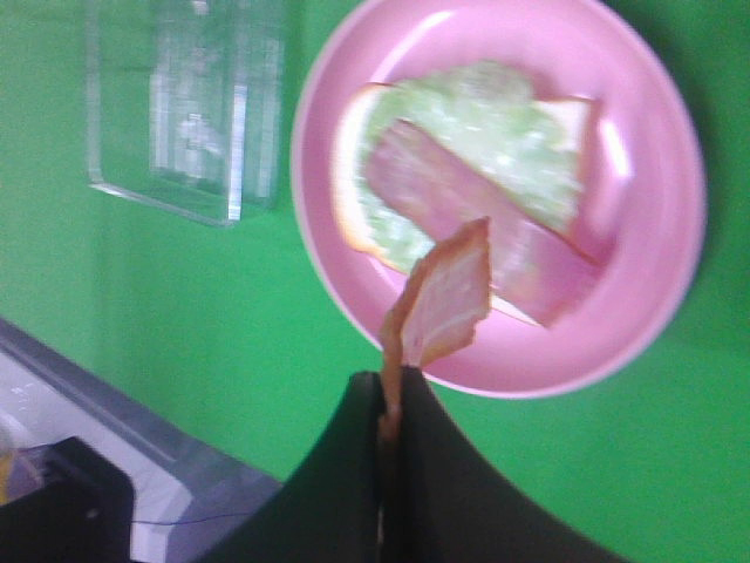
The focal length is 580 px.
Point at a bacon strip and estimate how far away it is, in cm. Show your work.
Location: (543, 276)
Edge pixels: (377, 145), (577, 303)
Span in the image = √((577 - 377)² + (303 - 145)²) = 255 px
True span ≈ 12.7 cm
Distance from the camera = focal length · true span / span in the image = 580 · 12.7 / 255 = 28.9 cm
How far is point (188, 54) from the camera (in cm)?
40.1
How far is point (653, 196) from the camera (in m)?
0.269
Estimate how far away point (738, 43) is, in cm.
25.0
